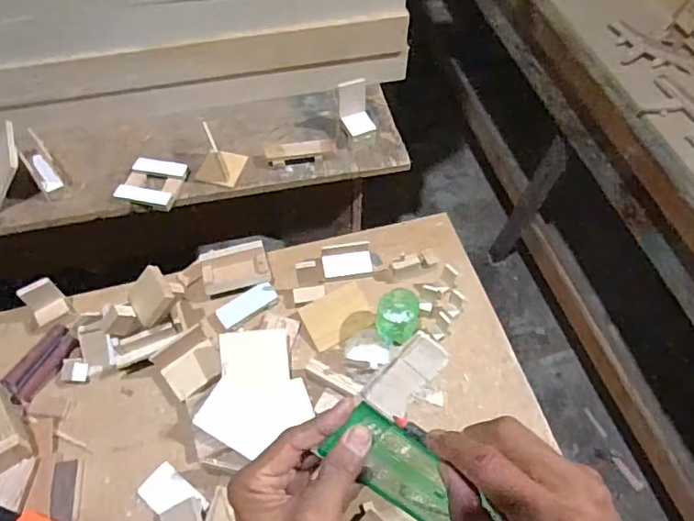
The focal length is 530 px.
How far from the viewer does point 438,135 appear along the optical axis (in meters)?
2.031

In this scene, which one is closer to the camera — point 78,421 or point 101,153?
point 78,421

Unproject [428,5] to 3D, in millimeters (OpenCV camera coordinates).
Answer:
(314, -983, 2029)

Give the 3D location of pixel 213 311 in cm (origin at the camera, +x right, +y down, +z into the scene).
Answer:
(-19.7, 7.5, 77.5)

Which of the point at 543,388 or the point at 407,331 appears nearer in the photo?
the point at 407,331

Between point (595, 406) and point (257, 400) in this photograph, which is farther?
point (595, 406)

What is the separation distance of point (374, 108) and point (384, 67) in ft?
0.270

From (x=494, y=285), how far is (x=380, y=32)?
106.4cm

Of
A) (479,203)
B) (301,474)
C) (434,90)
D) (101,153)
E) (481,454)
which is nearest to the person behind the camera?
(481,454)

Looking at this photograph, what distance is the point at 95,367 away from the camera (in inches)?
27.78

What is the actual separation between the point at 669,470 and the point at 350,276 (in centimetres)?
93.6

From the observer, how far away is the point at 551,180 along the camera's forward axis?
1477 millimetres

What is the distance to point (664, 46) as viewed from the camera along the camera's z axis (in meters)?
1.131

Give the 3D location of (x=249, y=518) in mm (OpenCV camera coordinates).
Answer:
(-58, 154, 314)

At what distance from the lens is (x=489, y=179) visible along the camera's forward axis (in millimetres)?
1857

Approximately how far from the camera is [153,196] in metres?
0.842

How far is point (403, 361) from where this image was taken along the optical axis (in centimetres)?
33.4

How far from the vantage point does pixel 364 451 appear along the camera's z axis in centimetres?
33.1

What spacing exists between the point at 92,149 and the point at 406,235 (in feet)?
1.878

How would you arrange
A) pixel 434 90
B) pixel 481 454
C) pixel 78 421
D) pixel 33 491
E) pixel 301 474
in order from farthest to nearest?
pixel 434 90 > pixel 78 421 > pixel 33 491 > pixel 301 474 > pixel 481 454

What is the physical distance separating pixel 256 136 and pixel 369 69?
0.826 feet

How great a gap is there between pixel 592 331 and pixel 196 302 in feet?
3.466

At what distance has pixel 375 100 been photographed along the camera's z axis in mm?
1001
